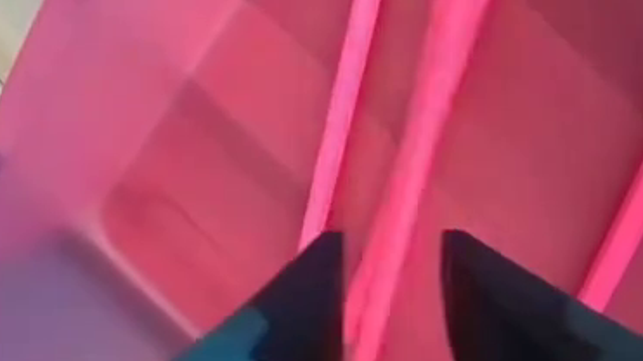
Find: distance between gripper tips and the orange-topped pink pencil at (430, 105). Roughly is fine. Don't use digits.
Six centimetres.
